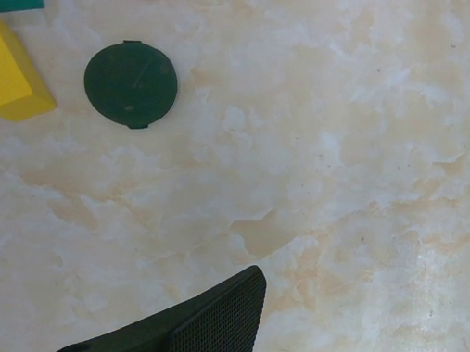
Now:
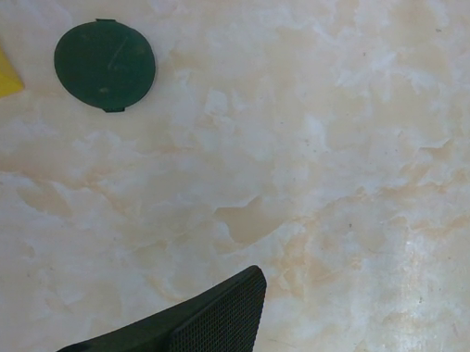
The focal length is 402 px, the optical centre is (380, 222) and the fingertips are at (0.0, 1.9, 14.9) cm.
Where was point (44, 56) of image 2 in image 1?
[75, 75]
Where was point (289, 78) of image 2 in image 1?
[305, 94]
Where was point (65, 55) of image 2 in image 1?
[94, 75]
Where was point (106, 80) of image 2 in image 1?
[131, 98]
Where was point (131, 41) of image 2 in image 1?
[155, 62]
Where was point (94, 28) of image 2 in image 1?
[121, 49]
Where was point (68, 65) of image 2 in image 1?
[96, 84]
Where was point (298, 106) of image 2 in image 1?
[313, 122]
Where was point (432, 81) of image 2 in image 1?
[446, 97]
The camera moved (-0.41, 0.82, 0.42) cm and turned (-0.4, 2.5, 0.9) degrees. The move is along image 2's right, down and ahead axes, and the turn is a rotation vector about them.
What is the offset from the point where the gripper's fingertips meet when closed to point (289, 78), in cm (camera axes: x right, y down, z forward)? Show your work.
Same point in image 1: (305, 94)
Lens distortion: small, but there's too little parallax to triangulate reliably
Depth ~ 27.3 cm
Right of the camera = (x - centre x) * depth / focal length = (289 - 380) * 27.3 / 402 = -6.2 cm
Down from the camera = (y - centre y) * depth / focal length = (78 - 222) * 27.3 / 402 = -9.8 cm
From the fingertips = (right, down, depth) - fingertips = (-6.2, -9.8, 27.3) - (0.0, 1.9, 14.9) = (-6.2, -11.7, 12.4) cm
Is that point where the fingertips would close? no
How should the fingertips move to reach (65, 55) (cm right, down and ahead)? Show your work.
Same point in image 1: (94, 75)
Lens distortion: small
Without the rotation = (94, 75) rotated by (0.4, -2.5, -0.9) degrees = (64, 72)
Shift in y = 72 - 55 = 17 px
Pixels from centre = 72 - 222 = -150 px
Depth = (focal length * move down - pixels from centre * move ahead) / shift = (402 * 0.82 - (-150) * 0.42) / 17 = (329.64 - (-63)) / 17 = 392.64 / 17 = 23.1 cm
Right of the camera ~ -18.4 cm
Down from the camera ~ -9.8 cm
From the fingertips = (right, down, depth) - fingertips = (-18.4, -9.8, 23.1) - (0.0, 1.9, 14.9) = (-18.4, -11.7, 8.2) cm
Is that point where the fingertips would close? no
